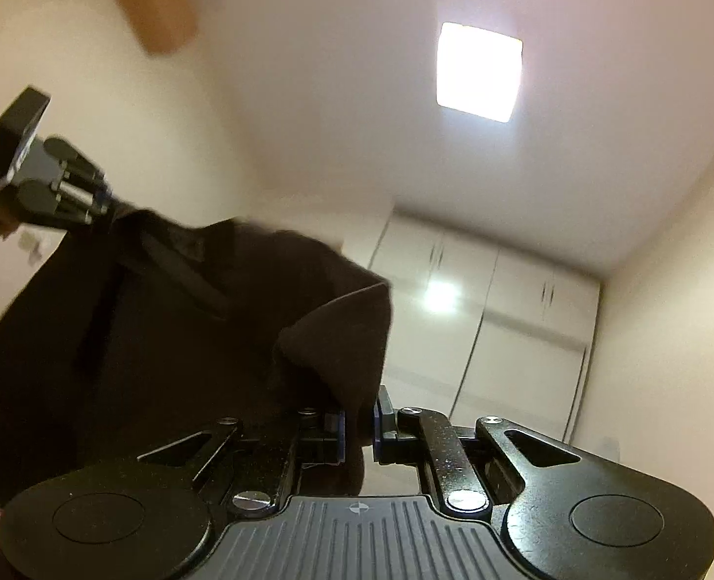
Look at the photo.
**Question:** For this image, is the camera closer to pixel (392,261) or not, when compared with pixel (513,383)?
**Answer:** no

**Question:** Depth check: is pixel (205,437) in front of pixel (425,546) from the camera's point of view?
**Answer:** no

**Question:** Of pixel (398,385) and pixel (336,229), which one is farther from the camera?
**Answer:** pixel (336,229)

